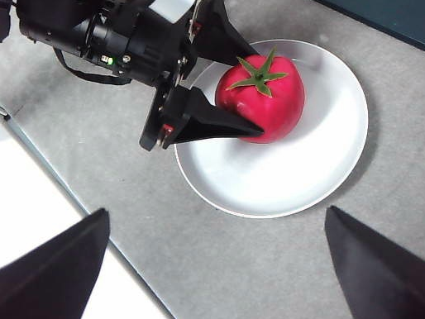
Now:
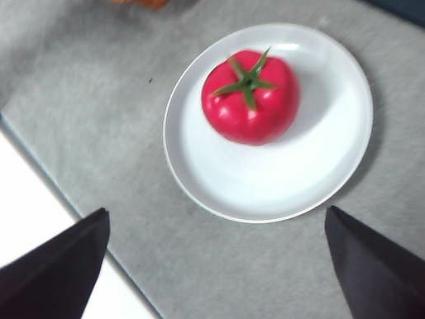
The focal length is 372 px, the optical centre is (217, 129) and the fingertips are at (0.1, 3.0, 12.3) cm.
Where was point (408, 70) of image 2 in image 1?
[399, 82]
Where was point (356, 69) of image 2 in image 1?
[353, 79]
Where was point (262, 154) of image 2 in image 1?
[267, 155]
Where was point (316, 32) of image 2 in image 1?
[316, 47]
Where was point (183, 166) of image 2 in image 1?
[192, 166]
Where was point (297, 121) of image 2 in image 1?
[300, 124]
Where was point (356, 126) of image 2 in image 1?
[354, 130]
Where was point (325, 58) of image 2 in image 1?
[325, 69]
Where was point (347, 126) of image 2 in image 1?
[345, 130]
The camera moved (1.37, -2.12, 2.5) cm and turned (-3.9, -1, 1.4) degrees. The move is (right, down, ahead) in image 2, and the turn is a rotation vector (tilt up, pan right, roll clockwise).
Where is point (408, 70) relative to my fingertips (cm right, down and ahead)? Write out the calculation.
Same point in image 1: (399, 82)
Lens distortion: small
Corrected for the turn = (399, 82) rotated by (3.9, 1, -1.4) degrees = (408, 51)
Disparity in y = 51 - 70 = -19 px
Pixels from centre = 51 - 129 = -78 px
Depth = (focal length * move down - pixels from centre * move ahead) / disparity = (372 * (-2.12) - (-78) * 2.5) / (-19) = (-788.64 - (-195)) / (-19) = -593.64 / (-19) = 31.2 cm
Right of the camera ~ 15.8 cm
Down from the camera ~ -4.9 cm
From the fingertips = (right, down, depth) - fingertips = (15.8, -4.9, 31.2) - (0.1, 3.0, 12.3) = (15.7, -7.9, 18.9) cm
Would closing now pinch that exact spot? no
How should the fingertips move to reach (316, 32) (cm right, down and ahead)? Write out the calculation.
Same point in image 1: (316, 47)
Lens distortion: small
Corrected for the turn = (316, 47) rotated by (3.9, 1, -1.4) degrees = (322, 17)
Disparity in y = 17 - 32 = -15 px
Pixels from centre = 17 - 129 = -112 px
Depth = (focal length * move down - pixels from centre * move ahead) / disparity = (372 * (-2.12) - (-112) * 2.5) / (-15) = (-788.64 - (-280)) / (-15) = -508.64 / (-15) = 33.9 cm
Right of the camera = (x - centre x) * depth / focal length = (316 - 217) * 33.9 / 372 = 9.0 cm
Down from the camera = (y - centre y) * depth / focal length = (32 - 129) * 33.9 / 372 = -8.8 cm
From the fingertips = (right, down, depth) - fingertips = (9.0, -8.8, 33.9) - (0.1, 3.0, 12.3) = (8.9, -11.8, 21.6) cm
Would closing now pinch that exact spot? no
